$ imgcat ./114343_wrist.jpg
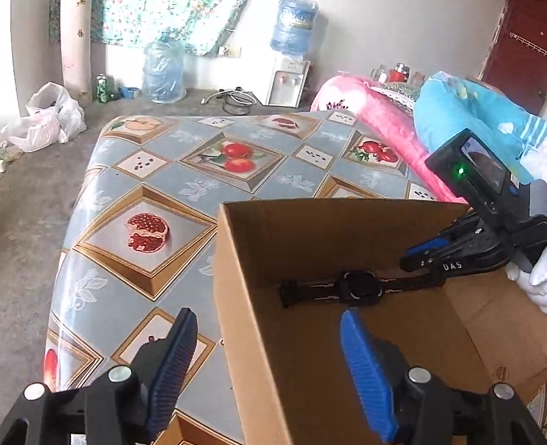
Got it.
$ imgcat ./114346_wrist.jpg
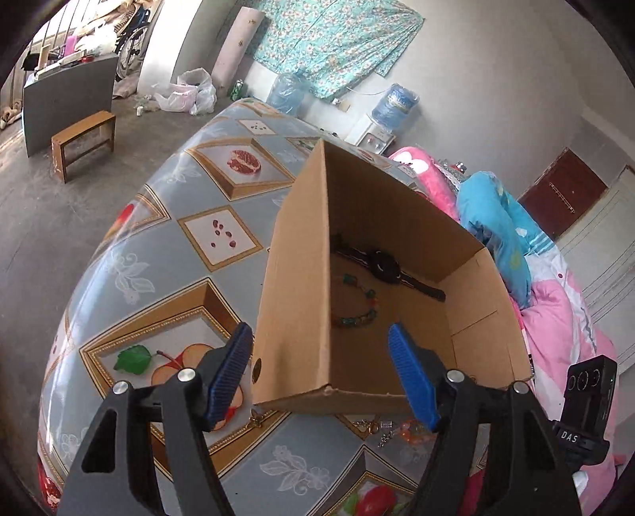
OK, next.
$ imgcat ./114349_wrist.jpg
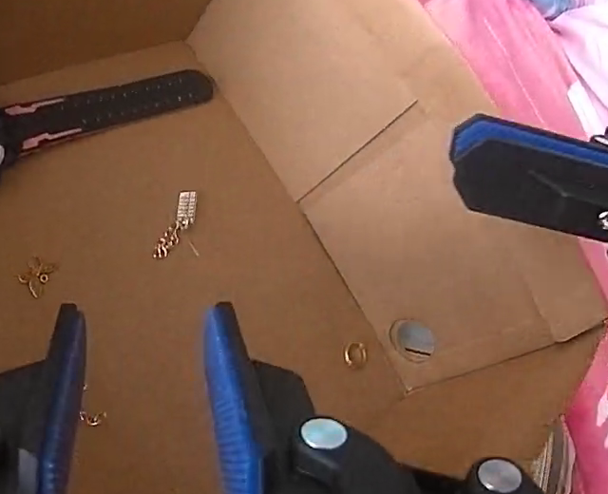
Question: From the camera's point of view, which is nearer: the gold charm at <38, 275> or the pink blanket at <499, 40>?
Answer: gold charm

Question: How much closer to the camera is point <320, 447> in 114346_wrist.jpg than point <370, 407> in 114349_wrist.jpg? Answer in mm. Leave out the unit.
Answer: 103

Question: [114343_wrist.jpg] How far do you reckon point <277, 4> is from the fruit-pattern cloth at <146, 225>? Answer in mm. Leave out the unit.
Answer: 1925

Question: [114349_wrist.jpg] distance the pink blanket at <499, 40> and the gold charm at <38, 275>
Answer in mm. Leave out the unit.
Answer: 392

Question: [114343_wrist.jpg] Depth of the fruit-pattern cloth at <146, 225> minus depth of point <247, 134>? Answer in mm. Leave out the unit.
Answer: -210

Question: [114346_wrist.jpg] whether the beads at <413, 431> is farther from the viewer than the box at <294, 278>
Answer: Yes.

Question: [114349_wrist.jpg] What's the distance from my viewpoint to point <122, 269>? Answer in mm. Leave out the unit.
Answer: 217

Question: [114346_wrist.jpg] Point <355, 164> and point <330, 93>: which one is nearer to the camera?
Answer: point <355, 164>

